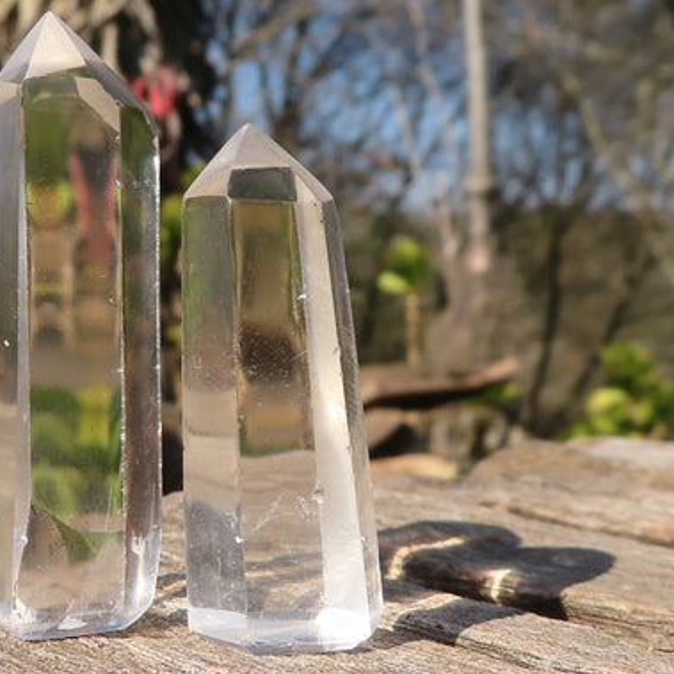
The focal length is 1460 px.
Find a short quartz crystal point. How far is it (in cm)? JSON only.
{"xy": [70, 345], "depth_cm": 17.6}
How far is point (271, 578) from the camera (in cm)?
17.3
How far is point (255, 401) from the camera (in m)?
0.173
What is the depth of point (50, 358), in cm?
17.6
